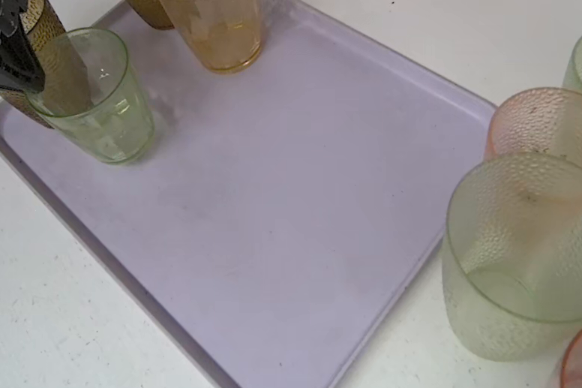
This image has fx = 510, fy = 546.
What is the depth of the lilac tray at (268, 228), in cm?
39.6
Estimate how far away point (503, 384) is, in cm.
30.0
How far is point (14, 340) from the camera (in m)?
0.356
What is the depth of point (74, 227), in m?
0.383
